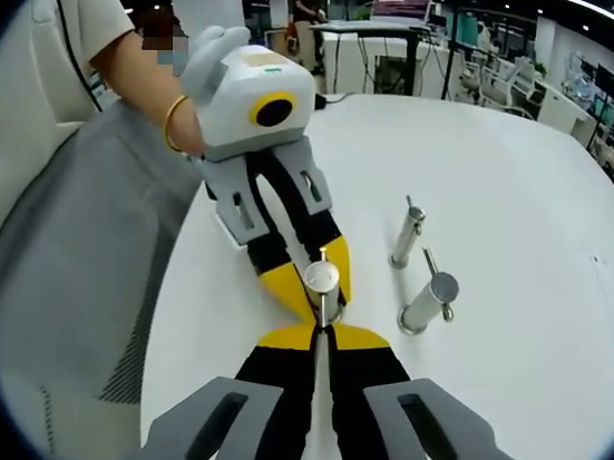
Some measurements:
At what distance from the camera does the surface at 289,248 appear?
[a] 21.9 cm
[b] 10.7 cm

a

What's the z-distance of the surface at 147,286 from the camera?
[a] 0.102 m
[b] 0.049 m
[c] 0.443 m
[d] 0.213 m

d

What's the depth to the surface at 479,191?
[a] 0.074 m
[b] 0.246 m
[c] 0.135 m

b

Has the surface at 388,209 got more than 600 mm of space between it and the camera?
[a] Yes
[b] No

b

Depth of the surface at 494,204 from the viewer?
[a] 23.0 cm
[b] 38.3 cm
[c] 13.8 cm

a

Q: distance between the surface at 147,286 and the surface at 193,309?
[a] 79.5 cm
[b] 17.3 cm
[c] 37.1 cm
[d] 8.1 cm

d

